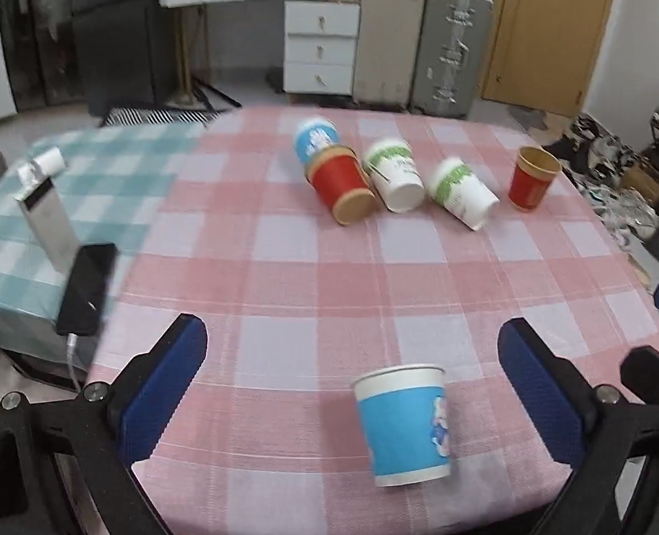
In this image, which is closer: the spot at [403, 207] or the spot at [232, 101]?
the spot at [403, 207]
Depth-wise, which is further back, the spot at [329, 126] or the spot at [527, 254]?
the spot at [329, 126]
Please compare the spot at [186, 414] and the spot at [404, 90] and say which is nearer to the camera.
the spot at [186, 414]
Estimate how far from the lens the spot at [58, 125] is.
about 154.4 centimeters
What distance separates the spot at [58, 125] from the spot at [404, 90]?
about 208.6 centimeters
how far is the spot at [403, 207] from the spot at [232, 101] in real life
about 167.0 centimeters
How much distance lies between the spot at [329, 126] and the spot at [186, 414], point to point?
about 41.9 centimeters
